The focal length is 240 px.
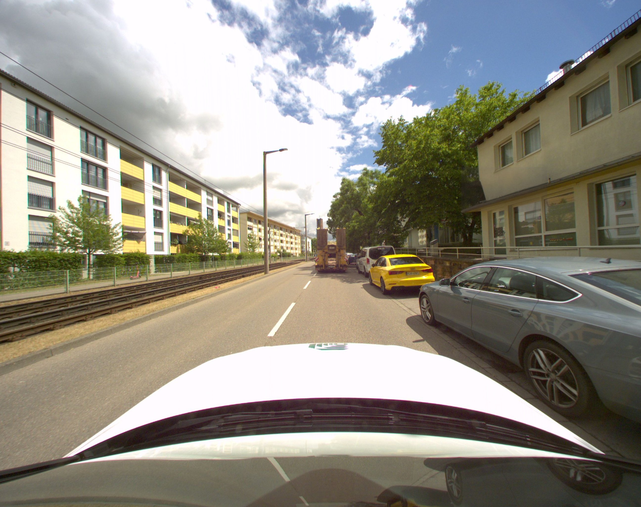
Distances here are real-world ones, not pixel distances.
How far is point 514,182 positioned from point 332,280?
9265mm

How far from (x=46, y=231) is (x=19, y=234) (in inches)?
69.1

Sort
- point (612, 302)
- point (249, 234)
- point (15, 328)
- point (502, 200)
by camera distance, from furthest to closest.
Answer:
point (249, 234), point (502, 200), point (15, 328), point (612, 302)

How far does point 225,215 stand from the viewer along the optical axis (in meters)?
48.1

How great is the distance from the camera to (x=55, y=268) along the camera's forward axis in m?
15.6

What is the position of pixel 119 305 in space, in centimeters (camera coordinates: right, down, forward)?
(-746, 193, 873)

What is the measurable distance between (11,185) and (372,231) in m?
28.7

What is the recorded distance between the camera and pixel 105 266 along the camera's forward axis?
19.1 m

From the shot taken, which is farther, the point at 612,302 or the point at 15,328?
the point at 15,328

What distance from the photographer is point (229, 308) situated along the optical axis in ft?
22.7

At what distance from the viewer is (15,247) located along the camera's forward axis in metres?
16.1

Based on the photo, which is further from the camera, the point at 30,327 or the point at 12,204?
the point at 12,204

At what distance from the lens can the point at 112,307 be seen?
7.48m

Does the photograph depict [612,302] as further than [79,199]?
No

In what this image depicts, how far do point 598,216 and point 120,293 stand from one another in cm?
1876

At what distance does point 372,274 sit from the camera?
10.7m

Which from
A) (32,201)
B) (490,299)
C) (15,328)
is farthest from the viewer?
(32,201)

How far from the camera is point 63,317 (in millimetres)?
7320

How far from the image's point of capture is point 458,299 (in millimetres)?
3832

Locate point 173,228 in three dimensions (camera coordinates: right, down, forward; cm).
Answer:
(-2042, -317, 3239)

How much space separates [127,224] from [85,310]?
71.1 feet

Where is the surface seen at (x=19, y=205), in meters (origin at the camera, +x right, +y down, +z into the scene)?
(-20.80, -3.10, 16.33)

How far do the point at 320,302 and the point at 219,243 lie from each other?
31553 mm
